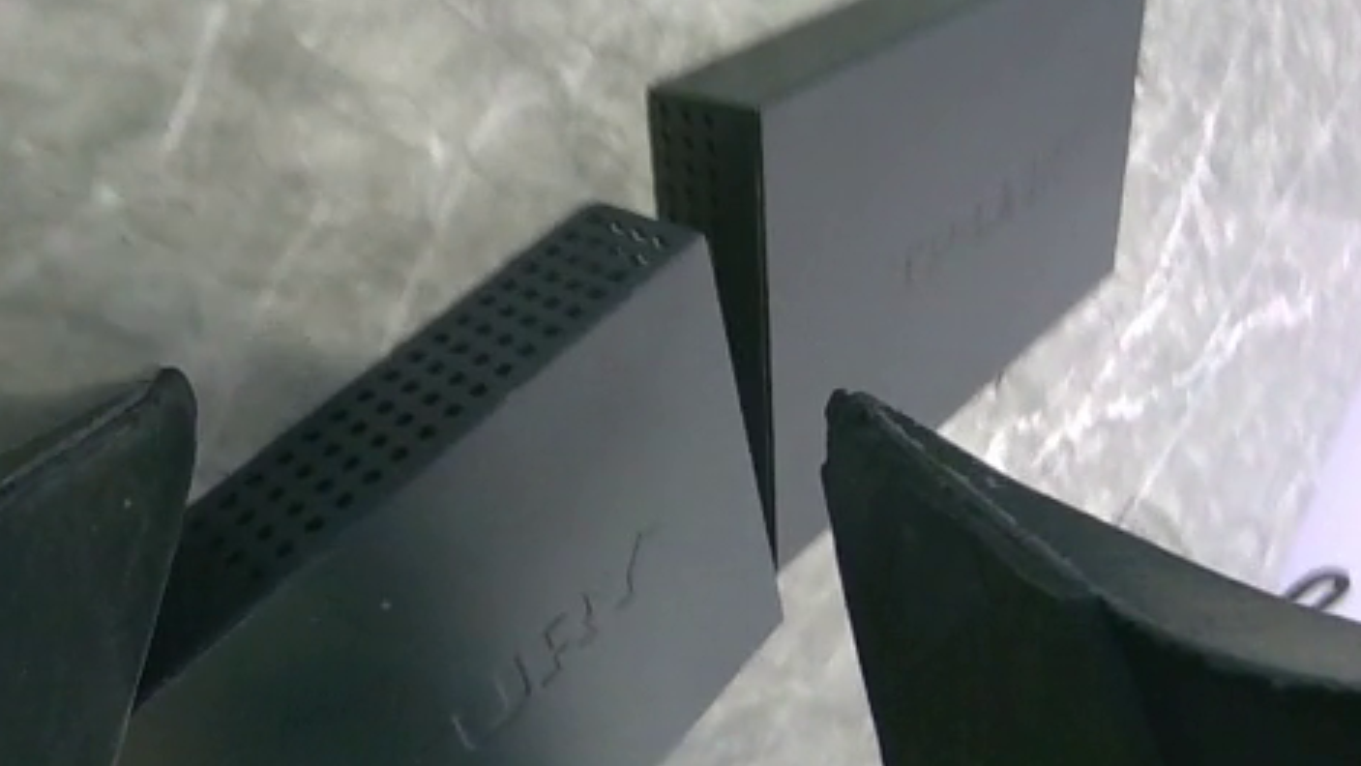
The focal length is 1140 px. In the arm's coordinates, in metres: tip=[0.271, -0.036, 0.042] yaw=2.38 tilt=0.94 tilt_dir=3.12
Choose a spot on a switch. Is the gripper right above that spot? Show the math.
Switch: at (497, 587)
Going straight down, the gripper lands at: (366, 347)
Offset right in the image ≈ 0.005 m
Offset up in the image ≈ -0.033 m
Image right, in the arm's axes = (cos(yaw), sin(yaw)) = (cos(2.38), sin(2.38)) = (-0.724, 0.690)
Image up, in the arm's axes = (-sin(yaw), cos(yaw)) = (-0.690, -0.724)
Move = offset right · image right + offset up · image up = 0.005 · (-0.724, 0.690) + (-0.033) · (-0.690, -0.724) = (0.019, 0.027) m
Goal = tip + move = (0.271, -0.036) + (0.019, 0.027) = (0.290, -0.009) m
Distance to move = √(0.019² + 0.027²) = 0.033 m
Lined up (within 0.02 m)? 0.033 ≥ 0.02, so no
